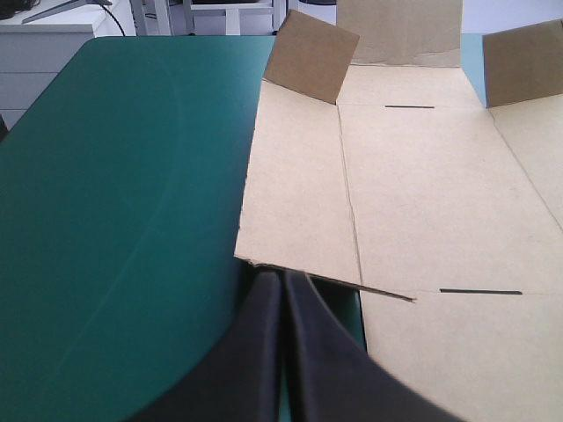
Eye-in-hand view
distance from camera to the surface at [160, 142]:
0.48 meters.
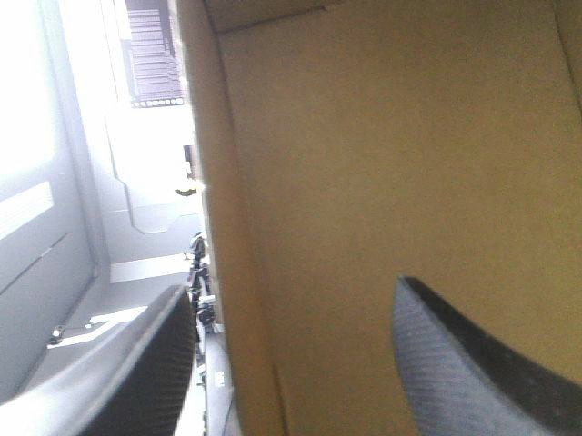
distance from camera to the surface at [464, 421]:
0.08 meters.
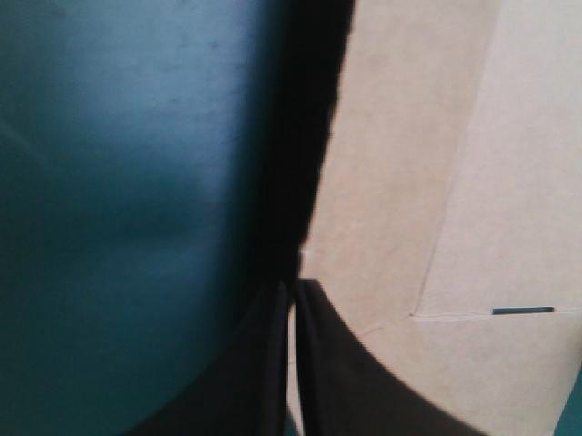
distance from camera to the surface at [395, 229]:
0.20 meters.
